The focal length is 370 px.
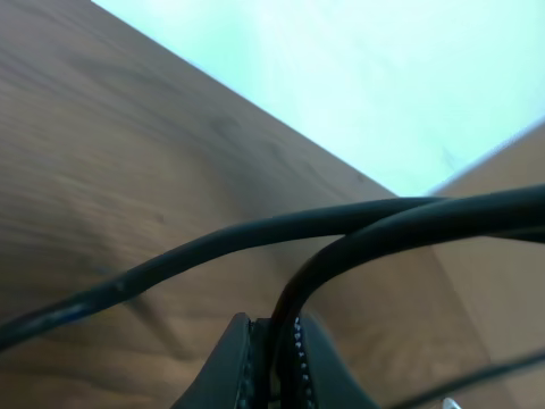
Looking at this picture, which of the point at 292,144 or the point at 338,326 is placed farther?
the point at 292,144

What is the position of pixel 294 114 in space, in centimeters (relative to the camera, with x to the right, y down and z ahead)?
(3.0, -12.3, 50.4)

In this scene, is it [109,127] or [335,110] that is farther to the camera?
[335,110]

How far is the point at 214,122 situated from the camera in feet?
1.28

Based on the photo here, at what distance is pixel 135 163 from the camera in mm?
272

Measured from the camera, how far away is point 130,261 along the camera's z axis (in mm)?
223

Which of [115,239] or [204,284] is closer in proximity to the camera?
[115,239]

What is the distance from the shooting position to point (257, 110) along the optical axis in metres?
0.49

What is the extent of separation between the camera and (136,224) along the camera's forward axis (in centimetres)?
24.2

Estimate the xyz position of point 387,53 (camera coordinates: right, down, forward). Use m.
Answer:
(0.147, -0.192, 0.467)

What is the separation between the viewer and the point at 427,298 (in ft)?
1.76

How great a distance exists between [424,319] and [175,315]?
0.38 meters

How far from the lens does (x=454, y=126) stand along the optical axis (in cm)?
58.5

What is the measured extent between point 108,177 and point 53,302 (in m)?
0.10

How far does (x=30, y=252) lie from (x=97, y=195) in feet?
0.19

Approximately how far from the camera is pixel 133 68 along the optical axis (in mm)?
336

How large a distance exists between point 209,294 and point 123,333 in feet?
0.22

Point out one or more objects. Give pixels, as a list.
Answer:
- black cable [421,223]
